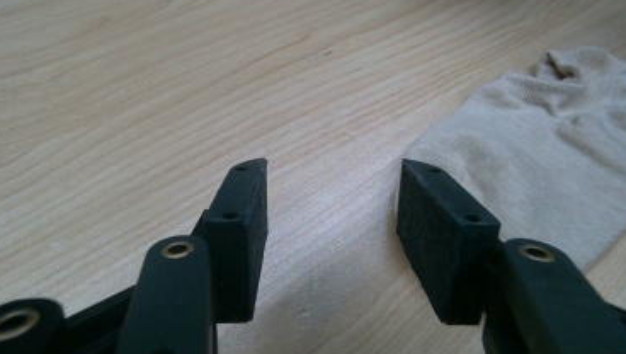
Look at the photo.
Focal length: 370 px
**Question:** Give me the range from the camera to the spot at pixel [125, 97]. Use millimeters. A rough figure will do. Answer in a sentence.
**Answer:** The range from the camera to the spot at pixel [125, 97] is 183 millimeters.

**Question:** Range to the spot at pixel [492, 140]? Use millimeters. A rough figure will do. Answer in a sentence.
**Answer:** In this image, the depth of the spot at pixel [492, 140] is roughly 166 millimeters.

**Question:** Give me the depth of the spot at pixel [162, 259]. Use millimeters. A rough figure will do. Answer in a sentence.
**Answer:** The camera is separated from the spot at pixel [162, 259] by 64 millimeters.

